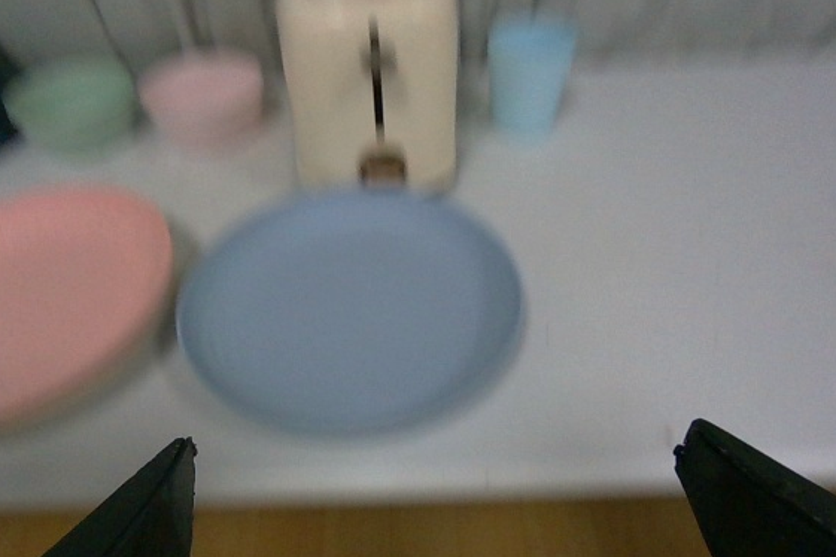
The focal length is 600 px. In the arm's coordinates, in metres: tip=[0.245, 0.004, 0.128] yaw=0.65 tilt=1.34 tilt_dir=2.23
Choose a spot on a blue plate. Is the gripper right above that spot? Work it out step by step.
Blue plate: at (349, 309)
Where the gripper would land: below the picture
Offset right in the picture ≈ -0.034 m
Offset up in the picture ≈ 0.266 m
Picture right, in the arm's axes = (cos(yaw), sin(yaw)) = (cos(0.65), sin(0.65)) = (0.796, 0.605)
Picture up, in the arm's axes = (-sin(yaw), cos(yaw)) = (-0.605, 0.796)
Move = offset right × picture right + offset up × picture up = -0.034 × (0.796, 0.605) + 0.266 × (-0.605, 0.796) = (-0.188, 0.191) m
New position = tip + move = (0.245, 0.004) + (-0.188, 0.191) = (0.057, 0.195) m
Length of the move = √((-0.188)² + 0.191²) = 0.268 m
Lined up (within 0.02 m)? 0.268 ≥ 0.02, so no
